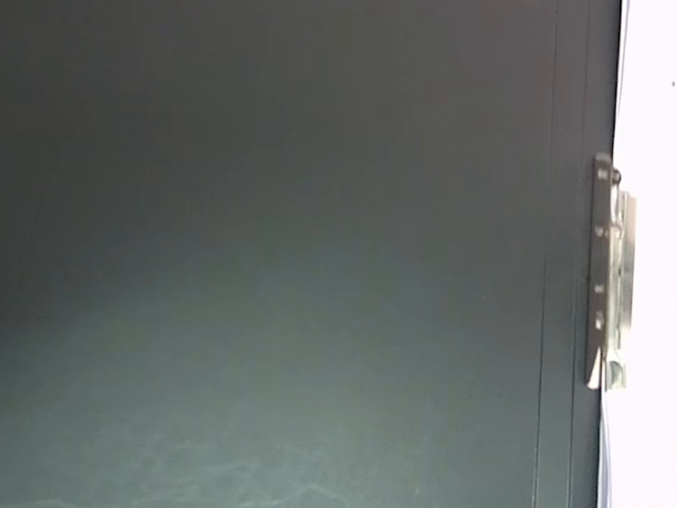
Question: Give me the range from the camera to the spot at (456, 376). Say it as you would aloud.
Answer: Twenty-one centimetres

Question: Give me the range from the camera to the spot at (36, 382). Say it as you would aloud.
Answer: Sixteen centimetres

Question: Give me the range from the camera to the spot at (172, 154). Say it as you would aloud.
Answer: Seventeen centimetres

